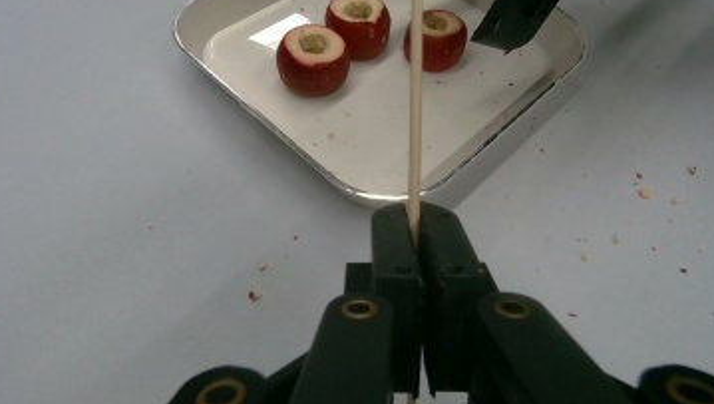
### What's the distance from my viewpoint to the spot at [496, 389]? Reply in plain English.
It's about 0.065 m away.

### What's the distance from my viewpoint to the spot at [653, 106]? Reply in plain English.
It's about 0.202 m away.

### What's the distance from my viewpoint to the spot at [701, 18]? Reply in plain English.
It's about 0.241 m away.

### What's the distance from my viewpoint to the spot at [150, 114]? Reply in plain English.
It's about 0.190 m away.

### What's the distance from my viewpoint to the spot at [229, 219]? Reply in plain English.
It's about 0.163 m away.

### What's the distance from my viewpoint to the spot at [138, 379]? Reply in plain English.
It's about 0.131 m away.

